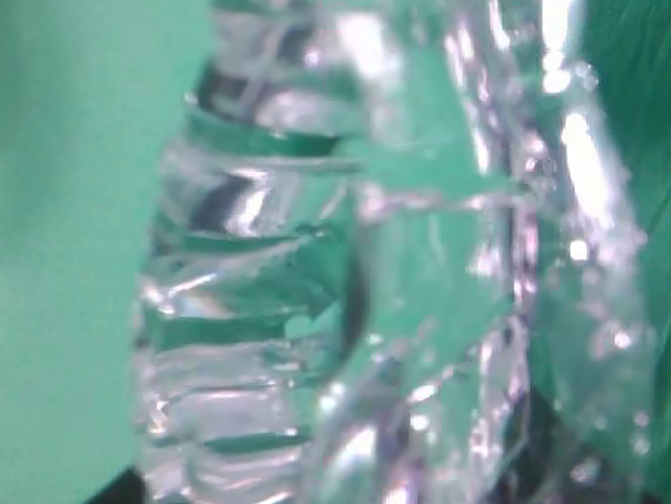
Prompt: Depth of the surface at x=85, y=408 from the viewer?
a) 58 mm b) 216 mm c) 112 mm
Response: b

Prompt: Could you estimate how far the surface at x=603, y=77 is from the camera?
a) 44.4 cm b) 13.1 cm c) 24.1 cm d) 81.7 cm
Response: a

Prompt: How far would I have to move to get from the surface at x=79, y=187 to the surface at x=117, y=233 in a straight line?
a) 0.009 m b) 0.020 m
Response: b

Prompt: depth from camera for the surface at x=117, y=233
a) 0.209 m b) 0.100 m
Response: a

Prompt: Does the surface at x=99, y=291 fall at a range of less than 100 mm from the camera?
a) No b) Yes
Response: a

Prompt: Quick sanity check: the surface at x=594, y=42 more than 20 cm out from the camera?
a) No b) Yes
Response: b

